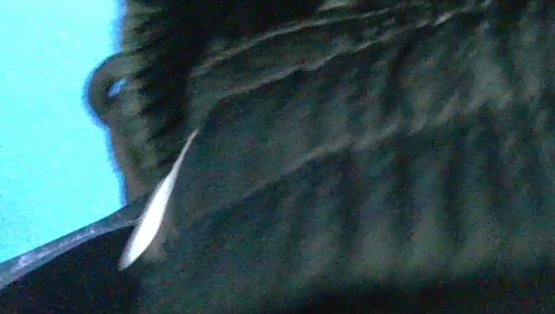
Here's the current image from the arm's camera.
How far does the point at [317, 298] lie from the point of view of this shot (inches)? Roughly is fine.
3 in.
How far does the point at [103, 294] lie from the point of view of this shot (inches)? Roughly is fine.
4 in.
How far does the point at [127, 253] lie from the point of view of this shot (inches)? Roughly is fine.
4 in.
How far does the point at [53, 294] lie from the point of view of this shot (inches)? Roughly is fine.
3 in.
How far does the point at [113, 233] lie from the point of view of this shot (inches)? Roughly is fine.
4 in.
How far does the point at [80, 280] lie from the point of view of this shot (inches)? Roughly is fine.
3 in.
